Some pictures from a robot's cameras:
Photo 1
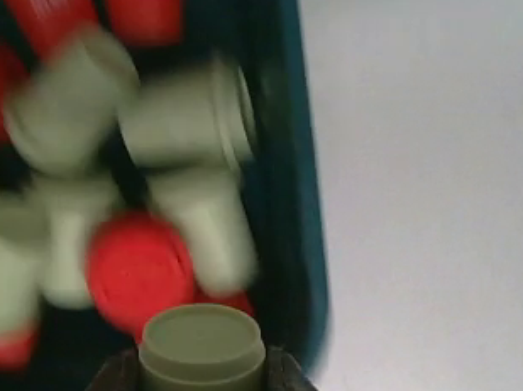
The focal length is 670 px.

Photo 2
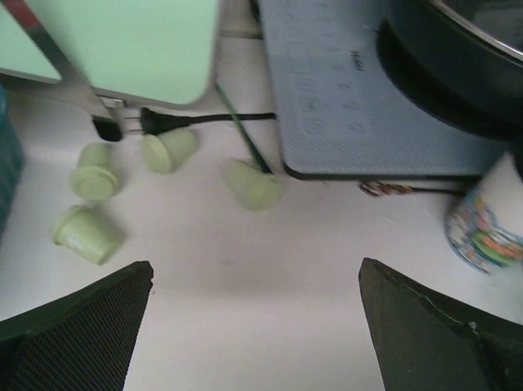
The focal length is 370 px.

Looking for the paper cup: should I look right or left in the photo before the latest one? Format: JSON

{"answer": "left"}

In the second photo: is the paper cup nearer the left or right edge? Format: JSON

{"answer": "left"}

